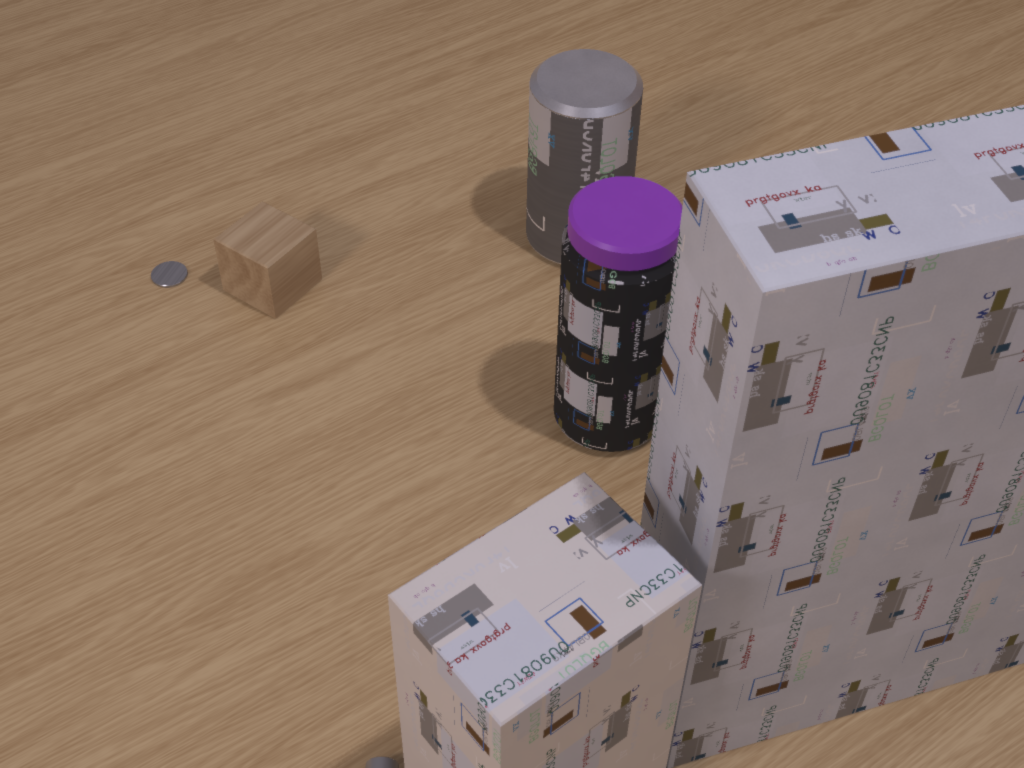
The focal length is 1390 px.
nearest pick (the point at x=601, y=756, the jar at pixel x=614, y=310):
point at x=601, y=756
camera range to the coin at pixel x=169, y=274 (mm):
863
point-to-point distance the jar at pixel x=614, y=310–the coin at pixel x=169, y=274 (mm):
319
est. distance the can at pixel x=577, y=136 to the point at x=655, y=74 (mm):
245
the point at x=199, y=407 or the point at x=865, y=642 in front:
point at x=865, y=642
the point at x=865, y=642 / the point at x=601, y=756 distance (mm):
141
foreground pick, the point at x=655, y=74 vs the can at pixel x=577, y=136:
can at pixel x=577, y=136
